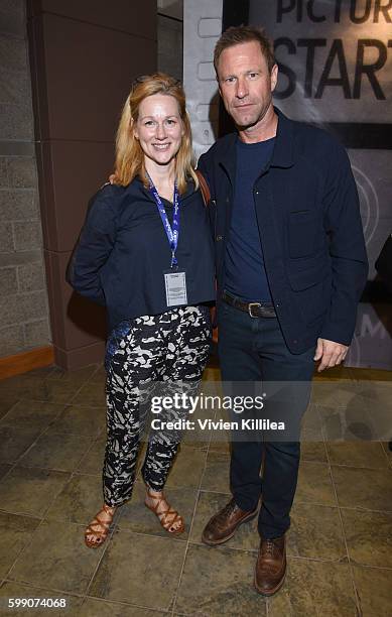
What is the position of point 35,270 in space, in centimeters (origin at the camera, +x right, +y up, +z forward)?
(-135, 32, 377)

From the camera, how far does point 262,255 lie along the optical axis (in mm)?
1747

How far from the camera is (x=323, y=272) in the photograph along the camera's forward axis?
177 cm

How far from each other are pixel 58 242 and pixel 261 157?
7.45ft

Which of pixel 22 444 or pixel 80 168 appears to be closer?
pixel 22 444

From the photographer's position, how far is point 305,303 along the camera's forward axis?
174 cm

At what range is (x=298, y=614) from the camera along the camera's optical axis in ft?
5.92

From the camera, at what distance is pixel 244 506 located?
7.28ft

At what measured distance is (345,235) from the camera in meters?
1.70

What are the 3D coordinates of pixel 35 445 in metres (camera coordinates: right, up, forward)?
(-1.03, -0.88, 2.87)

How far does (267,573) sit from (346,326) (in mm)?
1123

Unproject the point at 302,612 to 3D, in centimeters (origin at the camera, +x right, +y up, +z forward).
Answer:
(43, -123, 181)

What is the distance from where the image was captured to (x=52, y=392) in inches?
138

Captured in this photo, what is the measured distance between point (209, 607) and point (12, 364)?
2.64 metres

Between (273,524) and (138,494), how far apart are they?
2.75 feet

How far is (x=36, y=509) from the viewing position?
2330 millimetres

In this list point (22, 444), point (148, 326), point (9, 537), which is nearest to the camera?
point (148, 326)

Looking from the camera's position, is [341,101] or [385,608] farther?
[341,101]

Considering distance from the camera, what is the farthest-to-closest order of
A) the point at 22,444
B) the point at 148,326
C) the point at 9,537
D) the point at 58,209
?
the point at 58,209 → the point at 22,444 → the point at 9,537 → the point at 148,326

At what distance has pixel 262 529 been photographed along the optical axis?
2002 millimetres

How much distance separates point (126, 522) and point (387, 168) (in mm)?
2908

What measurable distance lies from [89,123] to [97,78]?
34 cm

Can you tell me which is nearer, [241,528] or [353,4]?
[241,528]
